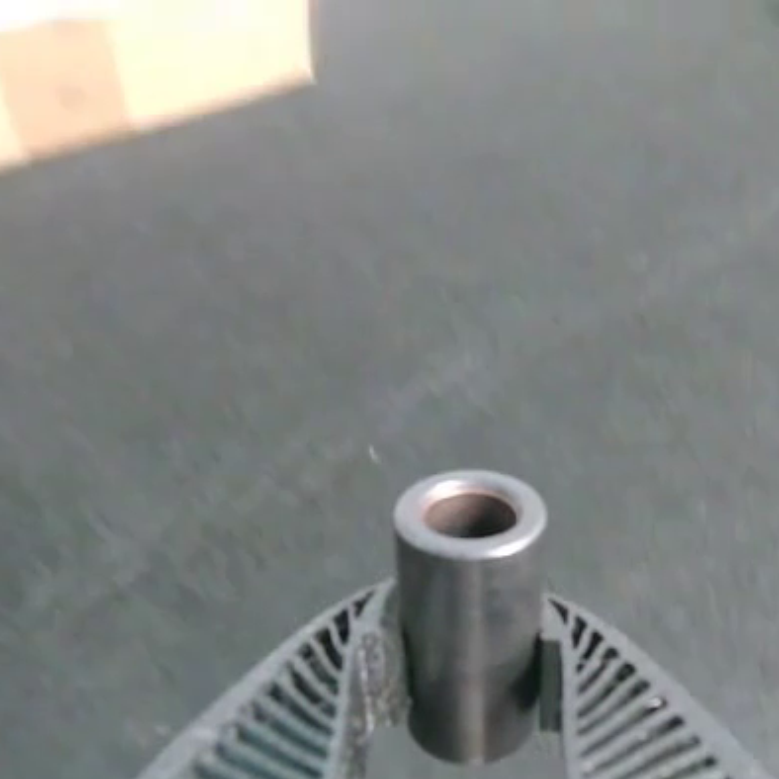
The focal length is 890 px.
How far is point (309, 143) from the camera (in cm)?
37.0
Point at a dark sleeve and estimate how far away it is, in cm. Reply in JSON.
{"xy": [467, 592], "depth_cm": 11.5}
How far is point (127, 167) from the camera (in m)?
0.351
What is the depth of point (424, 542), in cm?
11.5
